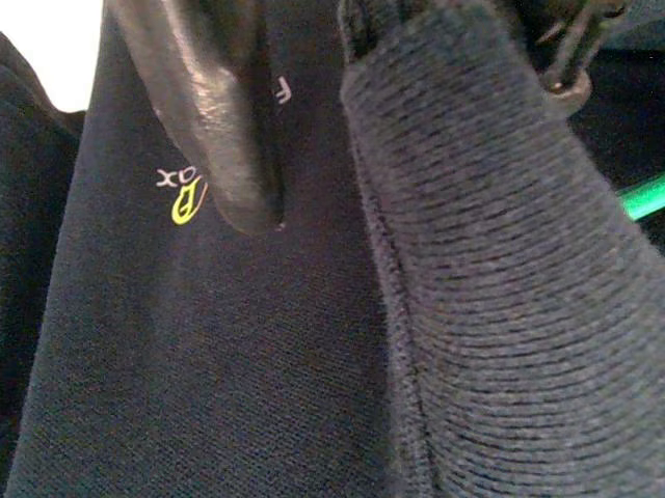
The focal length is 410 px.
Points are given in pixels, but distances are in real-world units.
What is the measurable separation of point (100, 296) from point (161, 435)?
0.223 feet

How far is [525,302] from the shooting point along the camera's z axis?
5.7 centimetres

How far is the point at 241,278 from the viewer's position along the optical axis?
0.131m

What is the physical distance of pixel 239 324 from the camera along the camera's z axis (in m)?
0.122

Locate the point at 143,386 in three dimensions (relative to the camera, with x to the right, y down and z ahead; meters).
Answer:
(-0.059, 0.040, 0.128)

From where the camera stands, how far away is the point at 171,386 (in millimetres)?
123

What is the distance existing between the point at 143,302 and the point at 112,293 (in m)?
0.016

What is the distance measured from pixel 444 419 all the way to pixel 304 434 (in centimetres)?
4.4

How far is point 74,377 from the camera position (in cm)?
13.7

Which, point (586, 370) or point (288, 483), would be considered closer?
point (586, 370)

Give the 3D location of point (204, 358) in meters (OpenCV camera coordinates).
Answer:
(-0.038, 0.030, 0.123)

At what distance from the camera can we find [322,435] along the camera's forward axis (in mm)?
95

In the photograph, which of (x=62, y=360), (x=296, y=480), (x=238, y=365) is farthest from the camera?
(x=62, y=360)

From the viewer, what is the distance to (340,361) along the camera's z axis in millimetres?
102

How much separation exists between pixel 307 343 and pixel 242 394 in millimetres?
21

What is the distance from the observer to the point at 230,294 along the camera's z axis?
0.428 ft

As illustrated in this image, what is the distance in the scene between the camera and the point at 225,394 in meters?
0.111

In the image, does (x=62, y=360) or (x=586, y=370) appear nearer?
(x=586, y=370)

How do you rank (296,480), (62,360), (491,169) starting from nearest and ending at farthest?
(491,169) < (296,480) < (62,360)

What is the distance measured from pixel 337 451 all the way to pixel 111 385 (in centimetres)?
8.2

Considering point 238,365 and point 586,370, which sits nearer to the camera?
point 586,370

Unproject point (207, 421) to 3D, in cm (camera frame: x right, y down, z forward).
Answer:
(-3.4, 4.4, 11.0)

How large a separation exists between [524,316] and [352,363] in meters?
0.052
